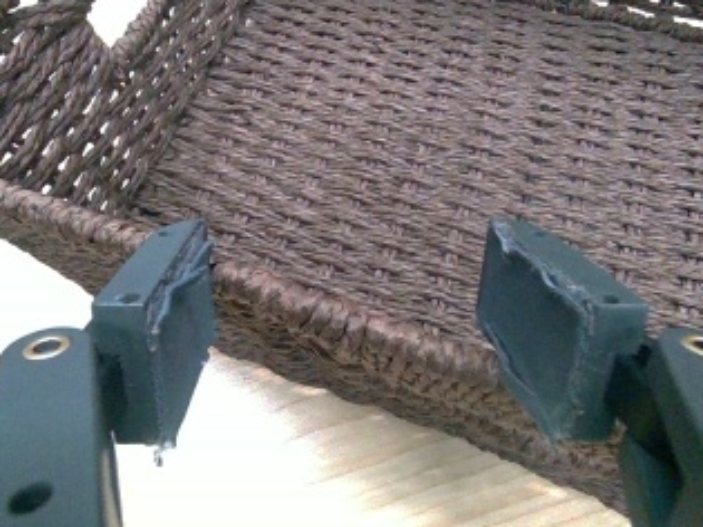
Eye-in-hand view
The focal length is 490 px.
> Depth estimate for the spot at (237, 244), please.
about 23.8 centimetres
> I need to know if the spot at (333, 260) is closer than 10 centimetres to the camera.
no
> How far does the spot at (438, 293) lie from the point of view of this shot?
about 22.2 centimetres
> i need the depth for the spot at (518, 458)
about 18.4 centimetres
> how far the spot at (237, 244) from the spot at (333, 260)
about 4.9 centimetres
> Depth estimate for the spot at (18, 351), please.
about 6.6 centimetres
